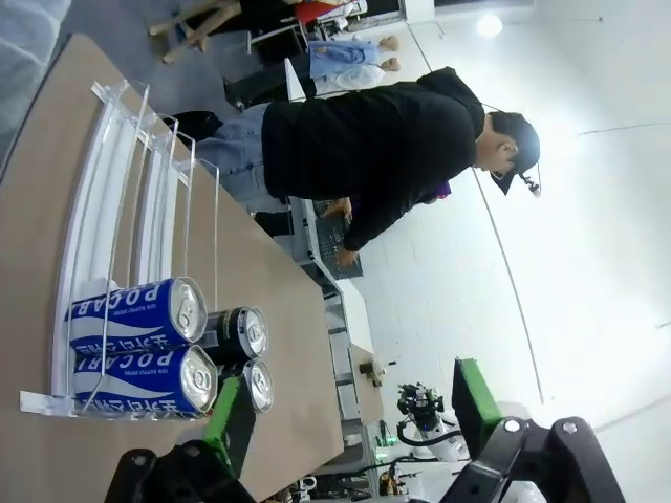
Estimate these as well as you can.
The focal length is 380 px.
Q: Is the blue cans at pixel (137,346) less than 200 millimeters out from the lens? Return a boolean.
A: False
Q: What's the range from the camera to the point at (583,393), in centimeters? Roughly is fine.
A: The point at (583,393) lies at roughly 369 centimeters from the camera.
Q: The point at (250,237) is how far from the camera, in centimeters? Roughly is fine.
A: The estimated depth of the point at (250,237) from the camera is 81 centimeters.
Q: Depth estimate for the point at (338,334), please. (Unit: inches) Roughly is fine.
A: Relative to the camera, the point at (338,334) sits at a depth of 137 inches.
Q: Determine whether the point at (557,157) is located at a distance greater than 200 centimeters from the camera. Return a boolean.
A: True
